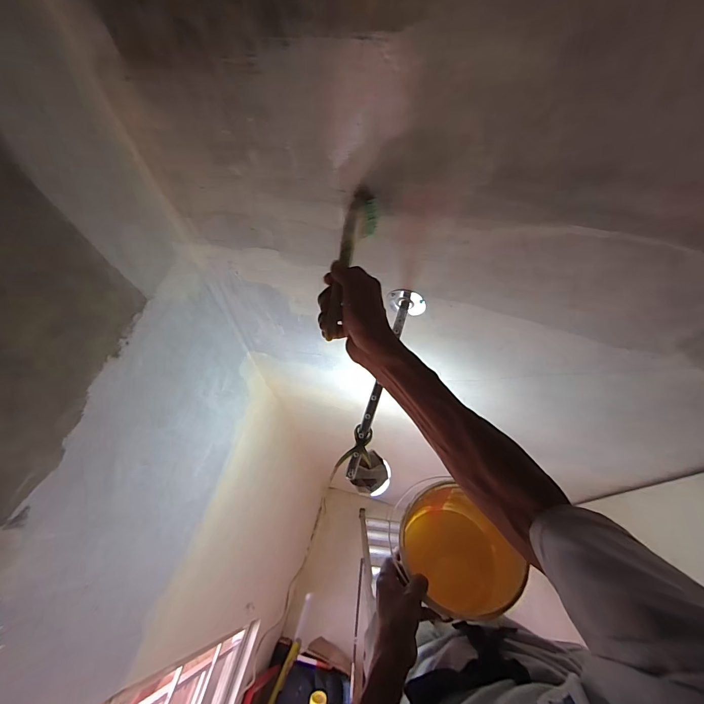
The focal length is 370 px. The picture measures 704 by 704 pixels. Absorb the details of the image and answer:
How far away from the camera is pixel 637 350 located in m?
0.59

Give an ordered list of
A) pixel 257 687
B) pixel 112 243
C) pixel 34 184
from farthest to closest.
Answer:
1. pixel 257 687
2. pixel 112 243
3. pixel 34 184

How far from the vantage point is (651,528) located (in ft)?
2.80

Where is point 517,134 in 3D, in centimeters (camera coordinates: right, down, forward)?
(15.9, -20.9, 36.0)

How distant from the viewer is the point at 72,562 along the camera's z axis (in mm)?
561

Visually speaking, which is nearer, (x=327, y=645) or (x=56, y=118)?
(x=56, y=118)

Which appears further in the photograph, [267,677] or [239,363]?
[267,677]

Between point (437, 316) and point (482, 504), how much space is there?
1.152ft

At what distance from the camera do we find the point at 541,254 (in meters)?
0.48

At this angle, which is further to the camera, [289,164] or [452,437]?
[289,164]

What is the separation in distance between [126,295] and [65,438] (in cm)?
21.5

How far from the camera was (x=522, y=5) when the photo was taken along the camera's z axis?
282mm

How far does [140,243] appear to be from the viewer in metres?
0.56

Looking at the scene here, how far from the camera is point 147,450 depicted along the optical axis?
26.63 inches

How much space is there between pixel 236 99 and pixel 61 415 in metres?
0.45

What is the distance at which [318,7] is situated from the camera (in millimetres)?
319

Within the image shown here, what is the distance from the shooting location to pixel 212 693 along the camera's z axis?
163.4 centimetres

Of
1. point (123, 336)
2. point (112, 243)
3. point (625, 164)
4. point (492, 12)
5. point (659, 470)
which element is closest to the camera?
point (492, 12)

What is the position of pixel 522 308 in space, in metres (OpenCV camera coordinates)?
(0.271, -0.070, 0.593)

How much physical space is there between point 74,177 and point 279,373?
2.645ft

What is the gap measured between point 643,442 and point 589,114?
0.78 m

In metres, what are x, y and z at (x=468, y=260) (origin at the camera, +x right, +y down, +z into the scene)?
(0.164, -0.129, 0.526)

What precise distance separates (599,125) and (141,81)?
479 mm
